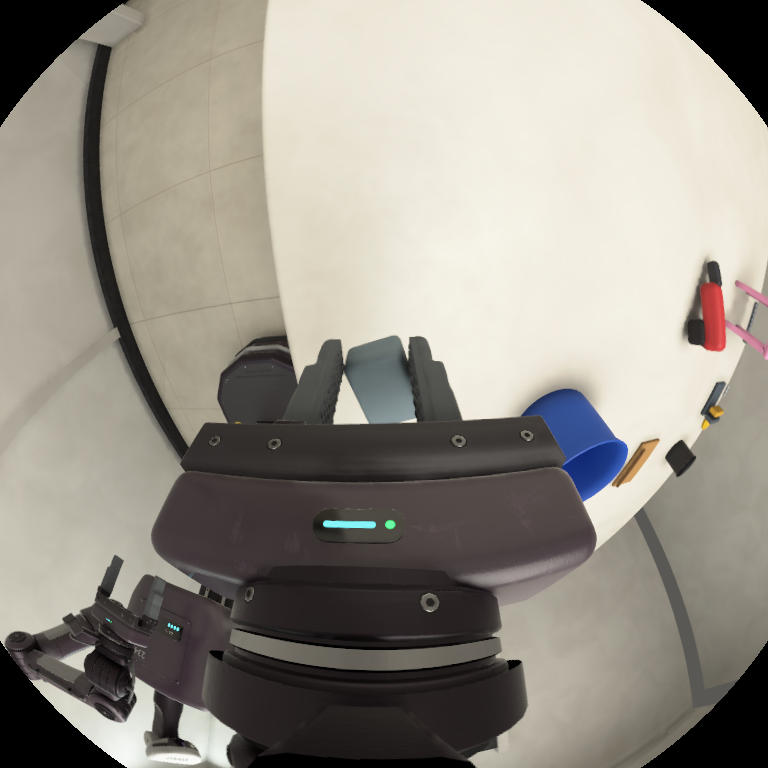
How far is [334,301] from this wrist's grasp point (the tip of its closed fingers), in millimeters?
184

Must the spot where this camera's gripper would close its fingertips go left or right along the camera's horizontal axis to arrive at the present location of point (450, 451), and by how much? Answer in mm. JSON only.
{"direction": "right", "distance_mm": 22}

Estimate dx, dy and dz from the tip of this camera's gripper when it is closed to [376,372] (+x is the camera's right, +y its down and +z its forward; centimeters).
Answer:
(0.1, 1.2, -0.9)

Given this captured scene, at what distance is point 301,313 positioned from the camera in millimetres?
327

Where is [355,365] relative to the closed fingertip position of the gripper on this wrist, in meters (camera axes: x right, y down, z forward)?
(-0.011, 0.008, -0.009)

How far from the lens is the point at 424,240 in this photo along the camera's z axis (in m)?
0.28

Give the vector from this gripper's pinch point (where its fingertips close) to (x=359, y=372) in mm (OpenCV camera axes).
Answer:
(-9, 12, -9)

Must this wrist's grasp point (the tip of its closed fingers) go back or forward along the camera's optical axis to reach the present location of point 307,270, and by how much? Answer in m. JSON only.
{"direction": "forward", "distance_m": 0.134}

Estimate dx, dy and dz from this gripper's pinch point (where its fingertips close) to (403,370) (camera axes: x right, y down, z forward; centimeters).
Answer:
(1.6, 1.1, -0.9)

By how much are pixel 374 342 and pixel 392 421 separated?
5.1 cm

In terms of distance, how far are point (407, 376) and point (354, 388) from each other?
31 millimetres

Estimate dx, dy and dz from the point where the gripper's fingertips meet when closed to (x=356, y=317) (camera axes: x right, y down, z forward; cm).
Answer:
(-2.9, -6.2, 16.9)

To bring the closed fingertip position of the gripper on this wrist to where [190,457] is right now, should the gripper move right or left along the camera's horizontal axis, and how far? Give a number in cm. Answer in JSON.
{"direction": "left", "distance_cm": 5.2}

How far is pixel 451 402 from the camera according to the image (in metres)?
0.10

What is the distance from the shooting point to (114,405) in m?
1.02

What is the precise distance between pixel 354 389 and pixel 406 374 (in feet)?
0.10

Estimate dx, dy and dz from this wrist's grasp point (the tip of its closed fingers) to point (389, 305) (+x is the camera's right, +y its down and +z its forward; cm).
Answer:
(1.1, -7.5, 16.0)

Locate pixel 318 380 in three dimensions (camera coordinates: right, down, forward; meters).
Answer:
(-0.029, -0.002, 0.121)

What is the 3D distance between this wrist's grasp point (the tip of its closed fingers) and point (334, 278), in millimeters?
182

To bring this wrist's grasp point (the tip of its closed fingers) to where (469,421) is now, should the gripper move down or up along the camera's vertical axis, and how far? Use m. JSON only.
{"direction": "down", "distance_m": 0.029}
